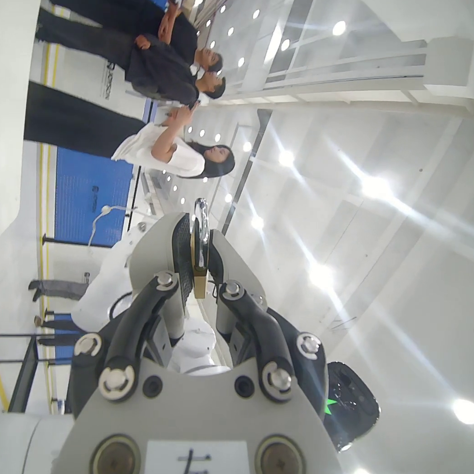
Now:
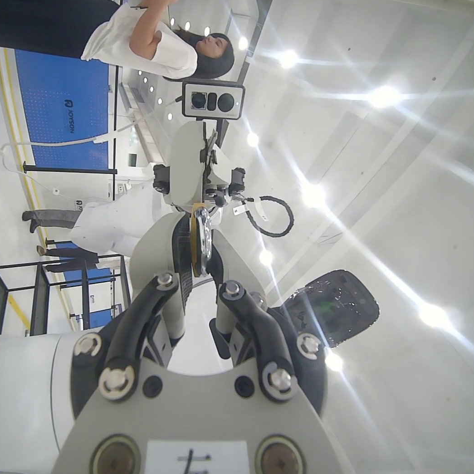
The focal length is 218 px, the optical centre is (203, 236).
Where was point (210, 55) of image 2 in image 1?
[215, 160]
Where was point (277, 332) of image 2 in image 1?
on the gripper
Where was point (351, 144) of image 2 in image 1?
[350, 228]
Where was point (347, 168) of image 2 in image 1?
[350, 250]
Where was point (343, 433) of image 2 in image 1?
out of view
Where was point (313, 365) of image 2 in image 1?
on the gripper
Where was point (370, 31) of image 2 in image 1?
[355, 135]
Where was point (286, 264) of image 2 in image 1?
hidden
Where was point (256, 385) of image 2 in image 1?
on the gripper
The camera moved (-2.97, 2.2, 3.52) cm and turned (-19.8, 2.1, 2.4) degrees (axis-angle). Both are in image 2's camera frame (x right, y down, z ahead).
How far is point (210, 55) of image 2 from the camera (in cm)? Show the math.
Same point in image 1: (215, 160)
Lens distortion: too large to triangulate
Estimated depth ~ 117.5 cm
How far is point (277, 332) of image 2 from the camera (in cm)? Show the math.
Same point in image 1: it moves with the camera, so can't triangulate
Estimated depth ~ 7.8 cm
